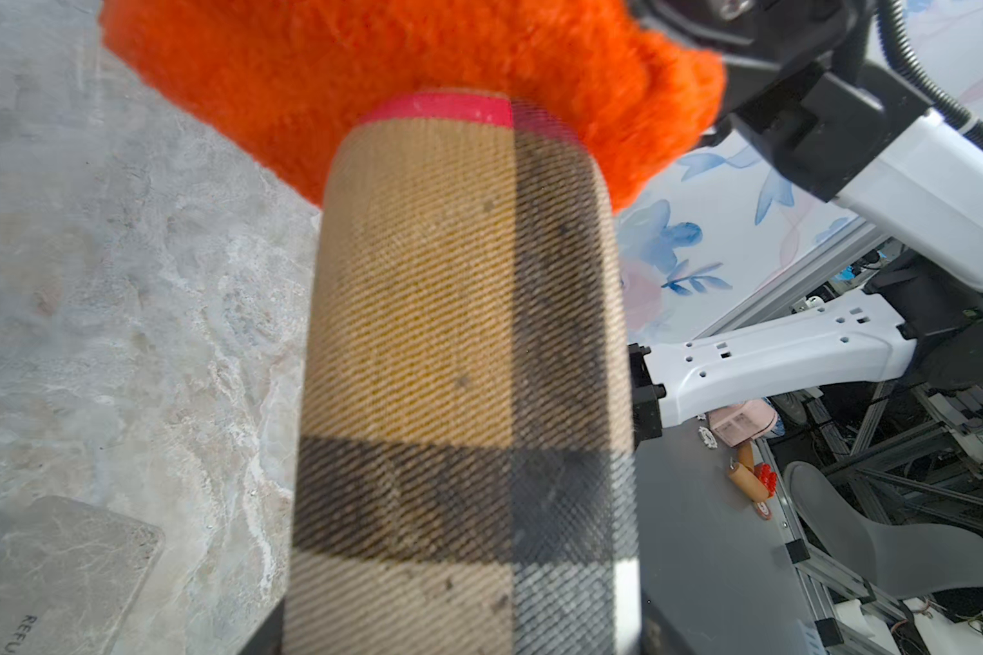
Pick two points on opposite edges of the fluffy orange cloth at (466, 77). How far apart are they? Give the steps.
Physical span ≈ 13.5 cm
Edge pixels: (141, 77), (725, 77)
Span in the image = 725 − 141 = 584 px
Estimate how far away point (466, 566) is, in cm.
6.1
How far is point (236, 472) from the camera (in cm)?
31.4
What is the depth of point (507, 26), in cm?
8.7
